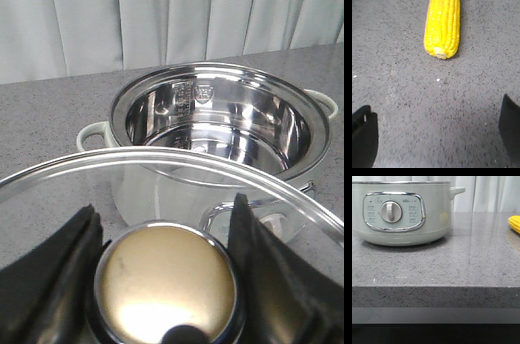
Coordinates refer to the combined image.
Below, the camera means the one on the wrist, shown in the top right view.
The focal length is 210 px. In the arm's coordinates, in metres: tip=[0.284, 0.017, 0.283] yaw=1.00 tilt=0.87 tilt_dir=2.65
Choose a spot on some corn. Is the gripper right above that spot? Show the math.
Corn: at (443, 14)
Going straight down, the gripper lands at: (451, 152)
Offset right in the picture ≈ 0.001 m
Offset up in the picture ≈ 0.176 m
Picture right, in the arm's axes = (cos(yaw), sin(yaw)) = (cos(1.00), sin(1.00)) = (0.540, 0.841)
Picture up, in the arm's axes = (-sin(yaw), cos(yaw)) = (-0.841, 0.540)
Move = offset right · picture right + offset up · picture up = 0.001 · (0.540, 0.841) + 0.176 · (-0.841, 0.540) = (-0.147, 0.096) m
Target = tip + move = (0.284, 0.017) + (-0.147, 0.096) = (0.137, 0.113) m
Length of the move = √((-0.147)² + 0.096²) = 0.176 m
Lined up (within 0.02 m)? 0.176 ≥ 0.02, so no
